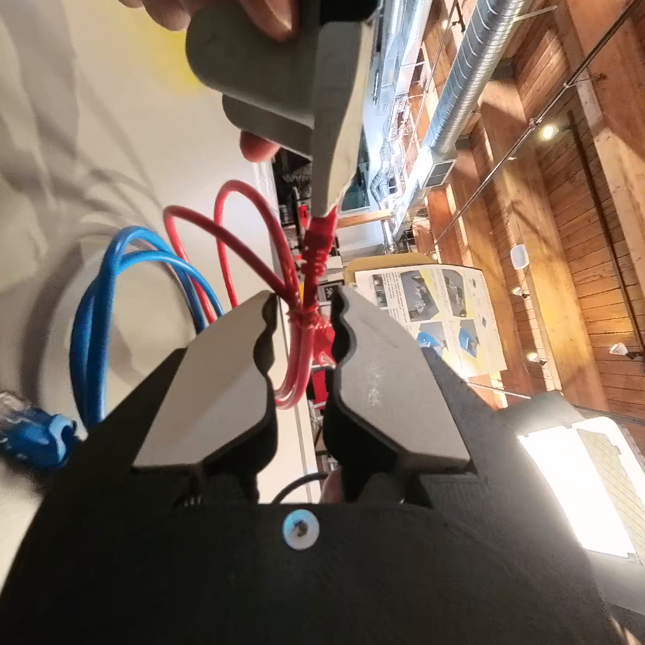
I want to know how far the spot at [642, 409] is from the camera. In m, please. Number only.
2.898
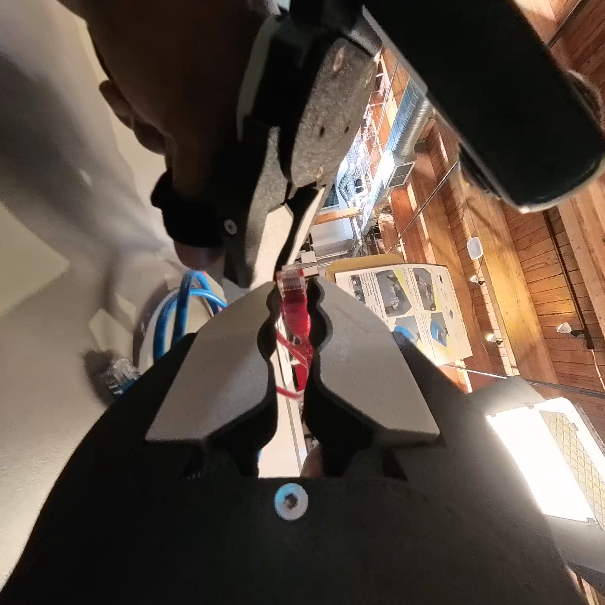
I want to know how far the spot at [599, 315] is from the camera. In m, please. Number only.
2.235
